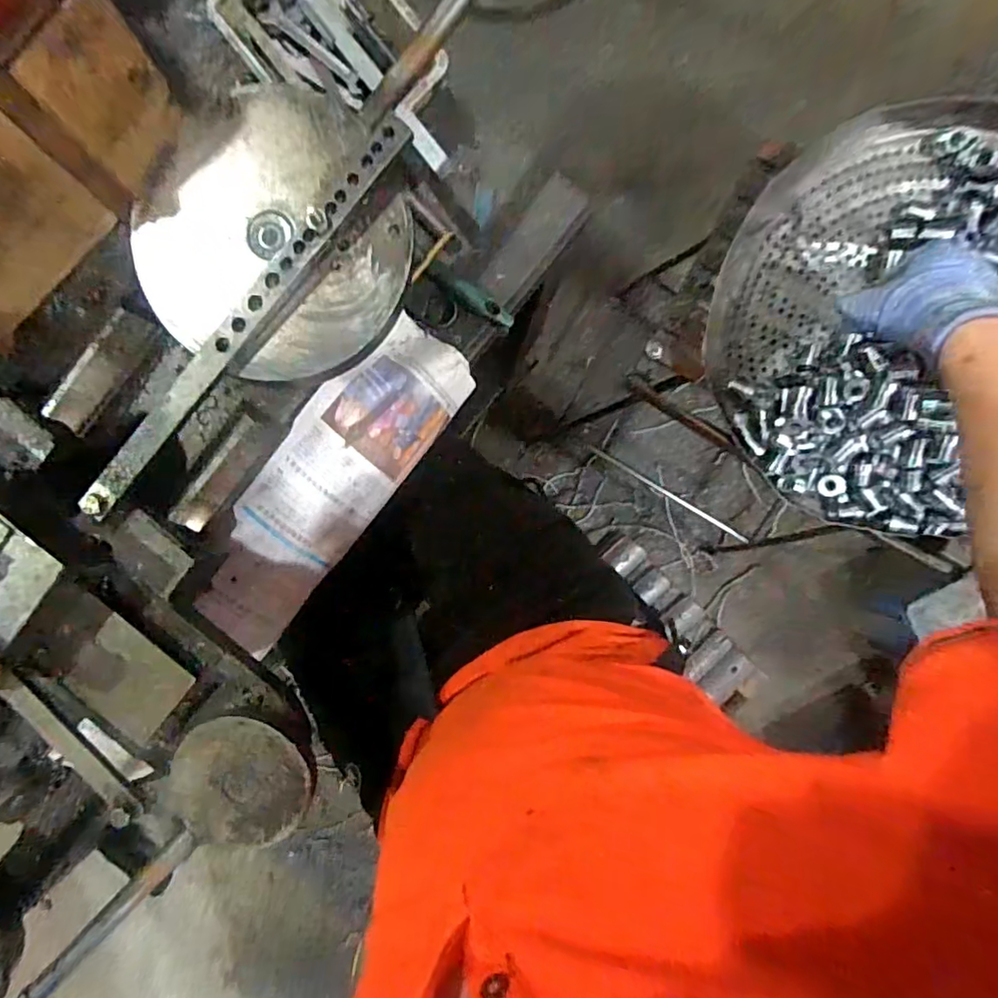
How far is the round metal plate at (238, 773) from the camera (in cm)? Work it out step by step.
Endpoints: (164, 782), (314, 781)
Actual size ≈ 10.6 cm
Apparent size = √((314 - 164)² + (782 - 781)²) = 150 px
Focal length ≈ 570 px
Depth = focal length × actual size / apparent size = 570 × 10.6 / 150 = 40.3 cm
